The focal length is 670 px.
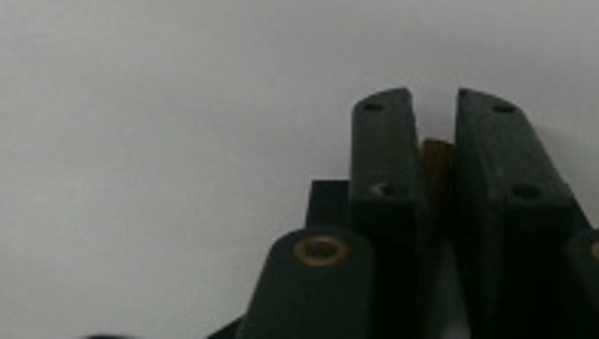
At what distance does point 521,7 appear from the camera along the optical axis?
4.78 inches

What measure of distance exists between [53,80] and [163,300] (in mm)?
48

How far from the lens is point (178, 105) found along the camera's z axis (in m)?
0.125

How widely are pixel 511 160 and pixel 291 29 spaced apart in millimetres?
62

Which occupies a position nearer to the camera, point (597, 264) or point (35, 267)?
point (597, 264)

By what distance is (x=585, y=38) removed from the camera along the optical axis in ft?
0.386

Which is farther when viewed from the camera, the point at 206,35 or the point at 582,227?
the point at 206,35

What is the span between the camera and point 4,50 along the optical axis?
134mm

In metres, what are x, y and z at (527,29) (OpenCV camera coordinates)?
(0.043, -0.026, 0.120)

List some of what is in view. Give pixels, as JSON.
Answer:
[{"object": "thin brown wooden stick", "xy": [432, 166]}]

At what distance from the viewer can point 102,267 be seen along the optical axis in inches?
4.62

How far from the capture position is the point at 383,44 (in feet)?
0.403

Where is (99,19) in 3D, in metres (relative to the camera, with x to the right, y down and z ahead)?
(-0.039, -0.030, 0.133)

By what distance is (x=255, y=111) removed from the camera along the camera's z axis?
0.401ft

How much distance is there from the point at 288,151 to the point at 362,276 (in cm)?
5.5

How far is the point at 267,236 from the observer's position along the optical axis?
0.115 meters

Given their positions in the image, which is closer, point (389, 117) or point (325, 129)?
point (389, 117)
